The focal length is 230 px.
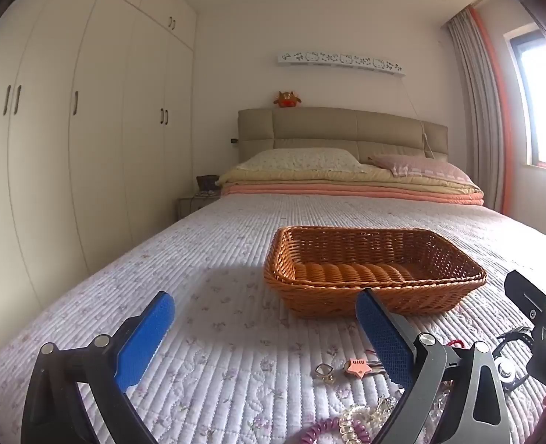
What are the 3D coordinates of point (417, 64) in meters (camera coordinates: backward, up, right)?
(-1.463, 1.542, 1.414)

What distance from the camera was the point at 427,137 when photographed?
1.535 meters

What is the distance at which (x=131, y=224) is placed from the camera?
1213mm

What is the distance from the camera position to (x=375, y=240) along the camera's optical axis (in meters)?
0.352

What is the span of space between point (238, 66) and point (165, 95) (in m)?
0.735

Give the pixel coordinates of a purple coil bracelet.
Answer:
(315, 438)

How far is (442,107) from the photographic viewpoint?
5.028ft

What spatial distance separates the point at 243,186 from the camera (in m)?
1.202

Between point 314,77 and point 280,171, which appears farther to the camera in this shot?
point 314,77

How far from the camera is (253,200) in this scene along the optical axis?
3.272ft

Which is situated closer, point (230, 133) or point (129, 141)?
point (129, 141)

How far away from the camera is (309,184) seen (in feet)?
3.872

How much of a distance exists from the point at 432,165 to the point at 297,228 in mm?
1328

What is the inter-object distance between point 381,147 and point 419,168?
53.3cm

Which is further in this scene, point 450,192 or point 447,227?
point 450,192

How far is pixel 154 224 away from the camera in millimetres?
1465

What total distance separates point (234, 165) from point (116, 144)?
1.090m

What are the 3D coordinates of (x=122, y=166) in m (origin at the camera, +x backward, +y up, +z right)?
(-1.101, 0.340, -0.887)
